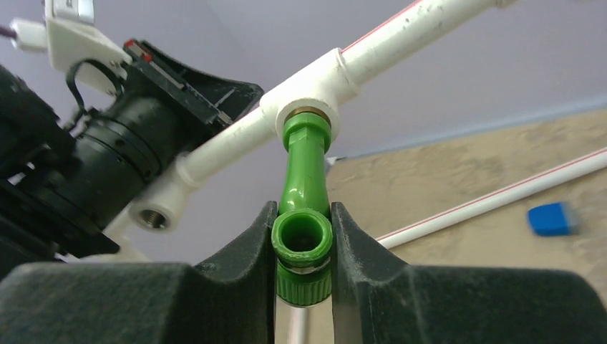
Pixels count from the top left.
| measured fingertip distance to the small bright green plastic faucet (metres) | 0.018 |
| fingertip approach distance the raised white plastic pipe rail (metres) | 0.082 |
| the small blue block forward offset from the jaw tips along the gripper's axis (metres) | 0.132 |
